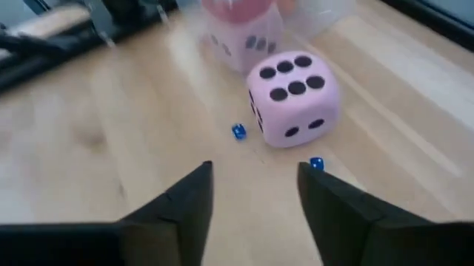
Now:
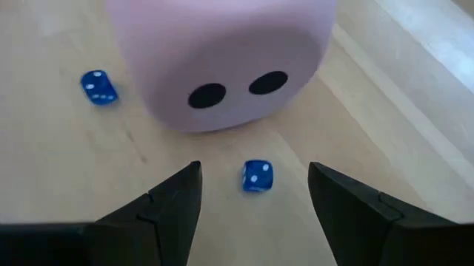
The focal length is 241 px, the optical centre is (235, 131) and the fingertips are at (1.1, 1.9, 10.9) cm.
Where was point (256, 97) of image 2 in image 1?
[311, 129]
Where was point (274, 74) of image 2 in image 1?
[318, 120]
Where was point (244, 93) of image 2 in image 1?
[306, 128]
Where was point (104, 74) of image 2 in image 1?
[241, 125]
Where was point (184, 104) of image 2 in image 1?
[283, 135]
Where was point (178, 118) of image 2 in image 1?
[279, 141]
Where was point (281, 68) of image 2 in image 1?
[320, 117]
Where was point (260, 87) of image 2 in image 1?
[312, 125]
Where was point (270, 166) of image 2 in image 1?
[321, 159]
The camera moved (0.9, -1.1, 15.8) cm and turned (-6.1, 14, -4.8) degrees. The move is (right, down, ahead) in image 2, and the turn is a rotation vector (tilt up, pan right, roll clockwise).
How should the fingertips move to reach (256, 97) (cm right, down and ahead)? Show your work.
Match in image 1: (311, 129)
Lens distortion: small, but the parallax is too slight for a reliable depth
Depth ≈ 10.9 cm
Right of the camera = (x - centre x) * depth / focal length = (256 - 235) * 10.9 / 241 = 0.9 cm
Down from the camera = (y - centre y) * depth / focal length = (97 - 131) * 10.9 / 241 = -1.5 cm
From the fingertips = (right, down, depth) - fingertips = (0.9, -1.5, 10.9) - (1.1, 1.9, 10.9) = (-0.2, -3.4, 0.0) cm
If I closed now, would that point be between the fingertips? no
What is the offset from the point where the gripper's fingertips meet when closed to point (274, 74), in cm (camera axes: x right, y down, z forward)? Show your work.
Match in image 1: (318, 120)
Lens distortion: small, but the parallax is too slight for a reliable depth
Depth ≈ 9.7 cm
Right of the camera = (x - centre x) * depth / focal length = (274 - 235) * 9.7 / 241 = 1.6 cm
Down from the camera = (y - centre y) * depth / focal length = (74 - 131) * 9.7 / 241 = -2.3 cm
From the fingertips = (right, down, depth) - fingertips = (1.6, -2.3, 9.7) - (1.1, 1.9, 10.9) = (0.5, -4.2, -1.2) cm
If I closed now, would that point be between the fingertips? no
